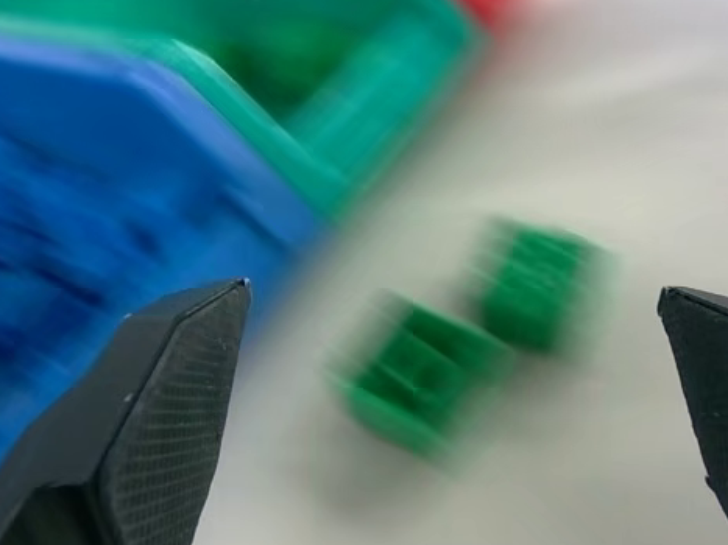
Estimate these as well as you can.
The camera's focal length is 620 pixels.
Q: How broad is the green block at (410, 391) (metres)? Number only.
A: 0.030
